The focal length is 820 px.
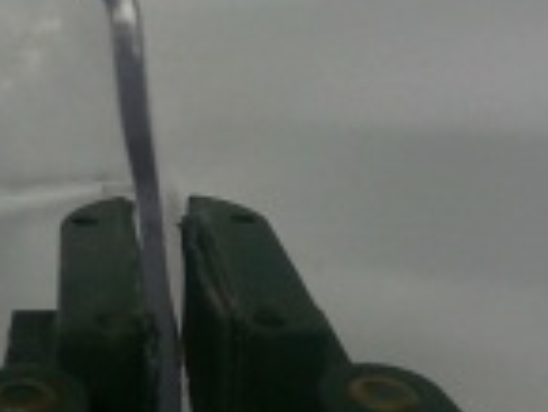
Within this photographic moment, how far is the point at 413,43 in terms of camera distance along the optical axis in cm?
15.9

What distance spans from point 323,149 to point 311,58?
1.8 cm

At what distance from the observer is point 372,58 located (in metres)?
0.160

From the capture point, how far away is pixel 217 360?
8.3cm

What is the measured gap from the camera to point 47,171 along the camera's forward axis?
16.7 centimetres

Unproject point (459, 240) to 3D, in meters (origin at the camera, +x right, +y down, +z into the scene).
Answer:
(0.031, 0.006, 0.154)

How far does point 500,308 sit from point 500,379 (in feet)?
0.040

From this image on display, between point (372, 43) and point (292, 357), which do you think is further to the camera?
point (372, 43)

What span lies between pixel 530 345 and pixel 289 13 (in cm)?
7.3

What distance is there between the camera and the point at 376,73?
15.9 centimetres

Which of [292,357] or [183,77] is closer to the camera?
[292,357]

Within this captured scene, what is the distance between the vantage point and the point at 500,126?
0.511 ft

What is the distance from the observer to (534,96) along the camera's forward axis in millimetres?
156

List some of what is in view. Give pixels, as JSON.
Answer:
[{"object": "wall", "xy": [164, 334]}]

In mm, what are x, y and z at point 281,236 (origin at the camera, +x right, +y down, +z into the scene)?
(1, 6, 157)

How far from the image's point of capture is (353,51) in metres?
0.161
